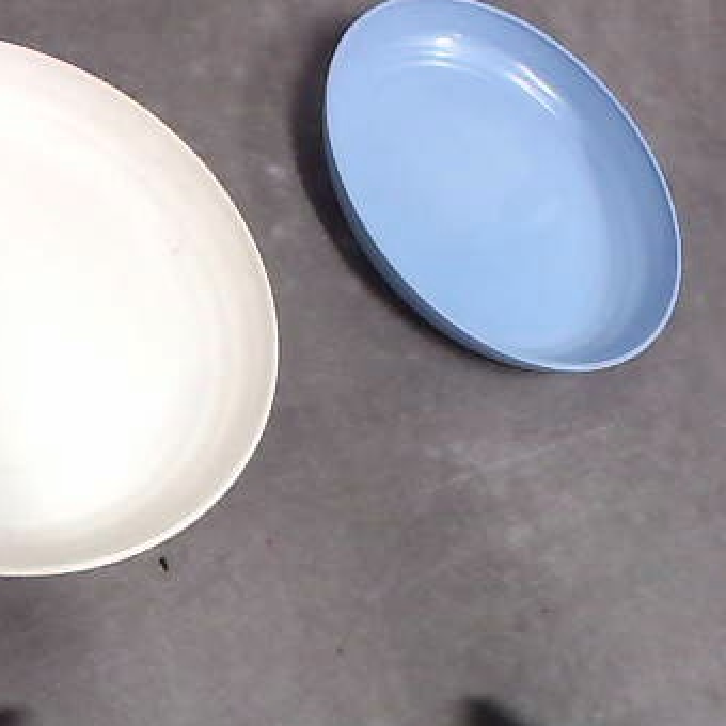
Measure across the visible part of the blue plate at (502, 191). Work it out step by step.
Real size ≈ 20.3 cm
Edges: (346, 34), (653, 340)
Size in the image = √((653 − 346)² + (340 − 34)²) = 433 px
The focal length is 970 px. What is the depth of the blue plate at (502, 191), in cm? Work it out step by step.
Depth = focal length × real size / size in the image = 970 × 20.3 / 433 = 45.5 cm
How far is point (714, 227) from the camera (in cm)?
55.1
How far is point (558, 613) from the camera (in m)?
0.412
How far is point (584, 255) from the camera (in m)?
0.492
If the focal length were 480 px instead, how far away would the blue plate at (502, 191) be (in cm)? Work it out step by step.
Depth = focal length × real size / size in the image = 480 × 20.3 / 433 = 22.5 cm
